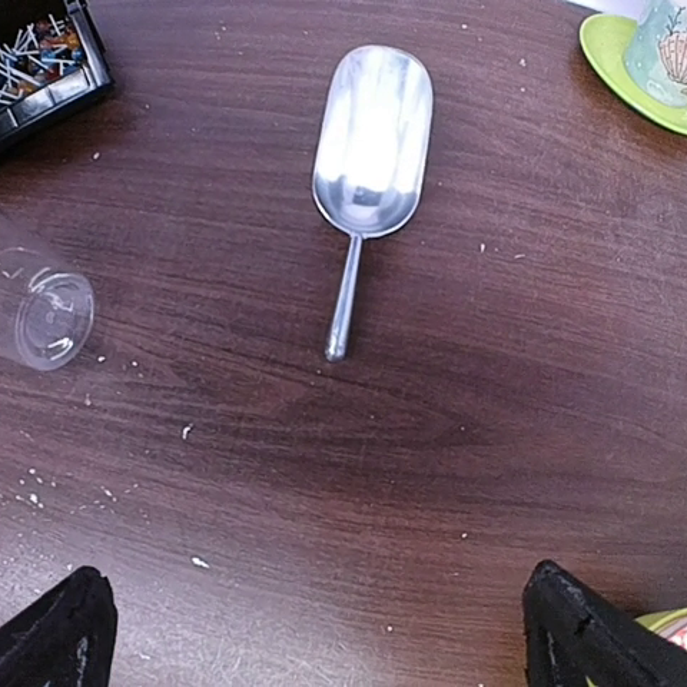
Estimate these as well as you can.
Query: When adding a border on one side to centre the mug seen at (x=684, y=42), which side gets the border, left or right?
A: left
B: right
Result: B
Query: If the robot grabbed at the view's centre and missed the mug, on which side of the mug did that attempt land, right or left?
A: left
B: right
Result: A
